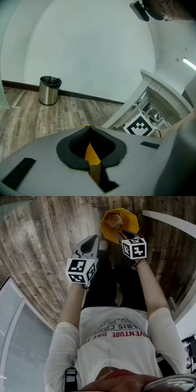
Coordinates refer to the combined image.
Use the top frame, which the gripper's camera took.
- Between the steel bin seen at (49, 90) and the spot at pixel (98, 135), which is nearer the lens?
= spot at pixel (98, 135)
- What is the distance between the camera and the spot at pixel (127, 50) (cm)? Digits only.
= 91.9
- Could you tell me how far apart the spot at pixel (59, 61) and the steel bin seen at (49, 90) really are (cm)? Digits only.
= 39.6
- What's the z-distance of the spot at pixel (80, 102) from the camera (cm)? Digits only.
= 98.8
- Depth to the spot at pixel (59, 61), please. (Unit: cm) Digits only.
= 54.5
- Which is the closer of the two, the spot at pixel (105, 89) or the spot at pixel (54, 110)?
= spot at pixel (54, 110)
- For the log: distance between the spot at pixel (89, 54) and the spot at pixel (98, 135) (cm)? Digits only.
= 90.1
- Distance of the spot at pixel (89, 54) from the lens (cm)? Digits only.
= 68.4
